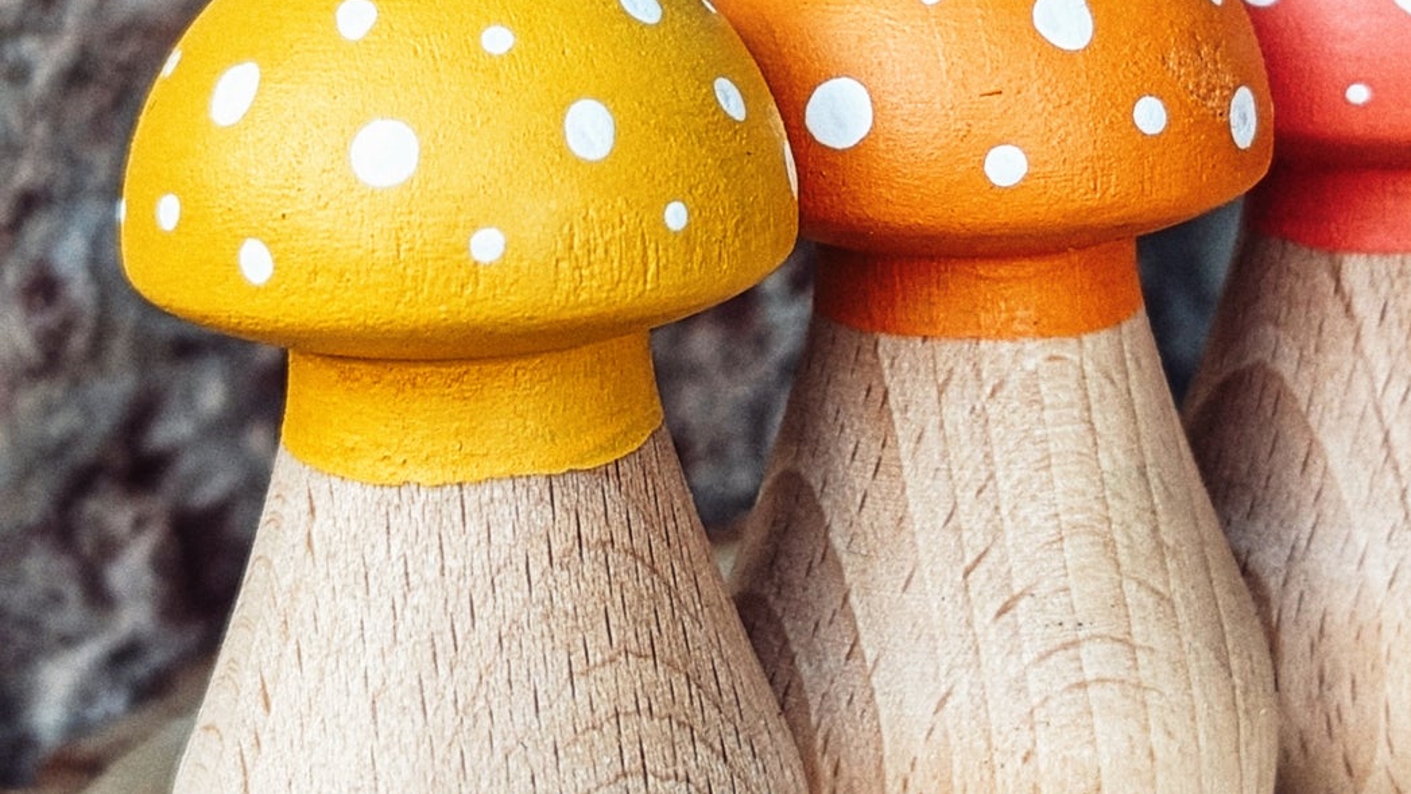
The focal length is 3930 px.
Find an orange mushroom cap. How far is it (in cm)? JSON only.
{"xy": [992, 86], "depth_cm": 21.7}
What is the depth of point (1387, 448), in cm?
24.9
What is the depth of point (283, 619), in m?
0.215
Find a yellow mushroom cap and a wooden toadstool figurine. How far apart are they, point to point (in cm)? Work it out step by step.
Yellow mushroom cap: at (456, 146), depth ≈ 19.9 cm
Wooden toadstool figurine: at (476, 561), depth ≈ 21.1 cm
Difference in the image plane ≈ 2.2 cm
Depth difference = 21.1 - 19.9 = 1.2 cm
Distance = √(difference in the image plane² + depth difference²) = √(2.2² + 1.2²) = 2.5 cm
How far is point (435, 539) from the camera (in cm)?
21.1
